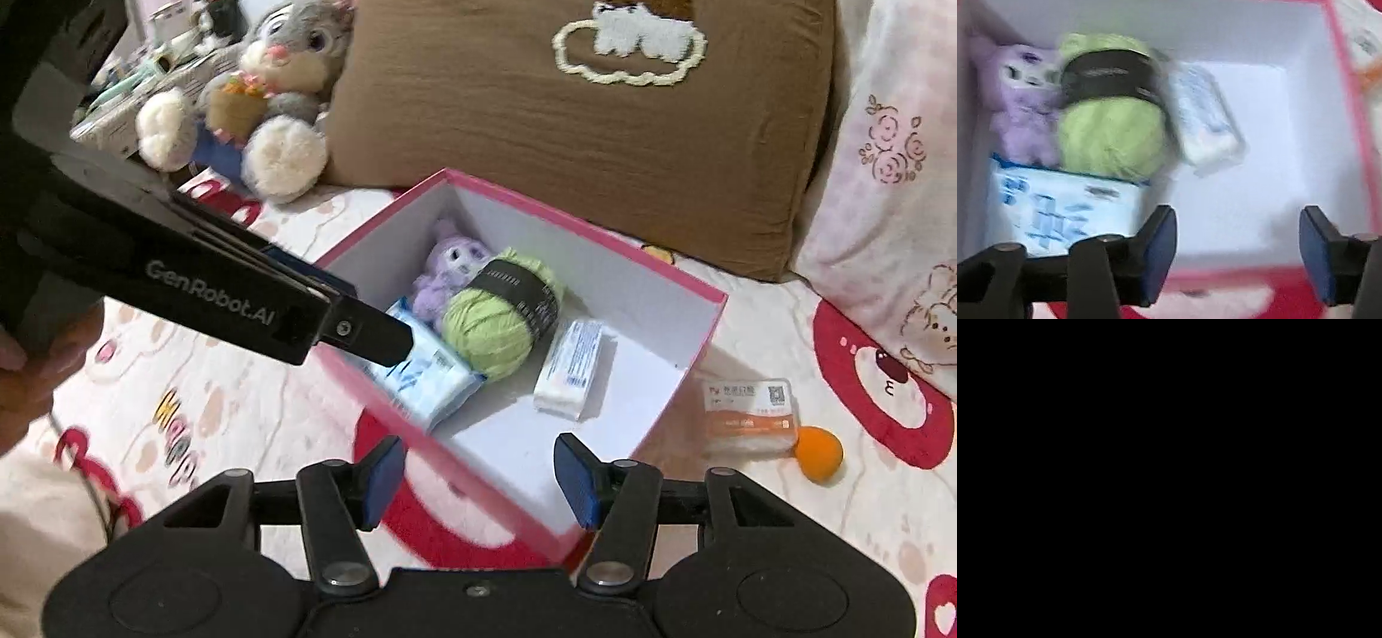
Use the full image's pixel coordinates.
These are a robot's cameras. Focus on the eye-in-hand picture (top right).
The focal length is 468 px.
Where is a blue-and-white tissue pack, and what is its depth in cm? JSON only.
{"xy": [1060, 207], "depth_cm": 31.0}
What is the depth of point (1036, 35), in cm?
35.9
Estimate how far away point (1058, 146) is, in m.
0.34
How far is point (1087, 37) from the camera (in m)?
0.35
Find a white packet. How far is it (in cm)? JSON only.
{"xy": [1207, 116], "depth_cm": 38.2}
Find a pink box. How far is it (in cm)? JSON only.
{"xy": [1135, 16], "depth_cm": 35.9}
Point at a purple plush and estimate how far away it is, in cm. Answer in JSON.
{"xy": [1020, 97], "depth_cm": 33.1}
